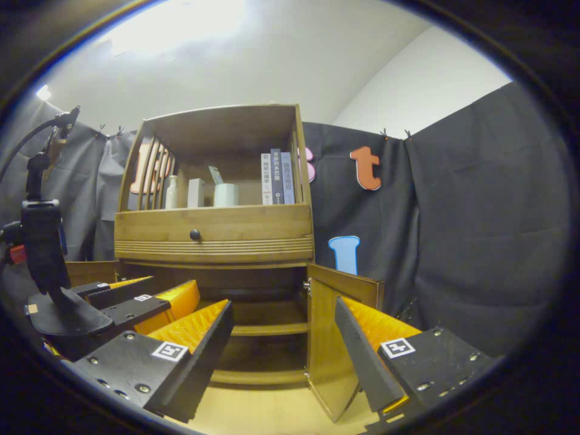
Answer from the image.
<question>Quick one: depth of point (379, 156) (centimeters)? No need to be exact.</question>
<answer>approximately 106 cm</answer>
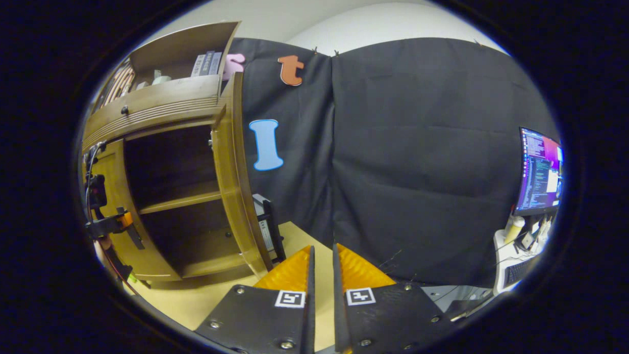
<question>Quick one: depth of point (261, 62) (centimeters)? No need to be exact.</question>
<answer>approximately 67 cm</answer>
